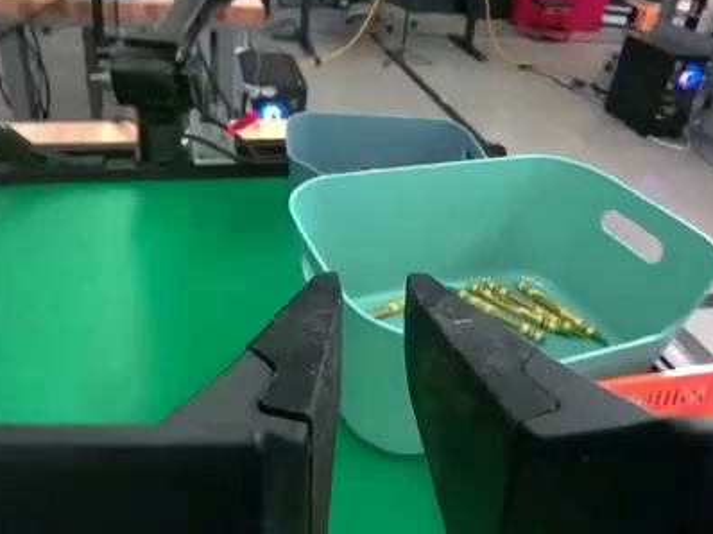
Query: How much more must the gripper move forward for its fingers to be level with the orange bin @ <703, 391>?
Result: Estimated 21.6 centimetres.
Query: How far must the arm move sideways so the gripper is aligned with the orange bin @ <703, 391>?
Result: It's 23.4 centimetres right.
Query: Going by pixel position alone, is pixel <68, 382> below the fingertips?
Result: Yes.
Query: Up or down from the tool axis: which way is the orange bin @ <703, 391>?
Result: It's down.
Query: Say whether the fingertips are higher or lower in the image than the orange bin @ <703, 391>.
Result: In the image, the fingertips appear higher than the orange bin @ <703, 391>.
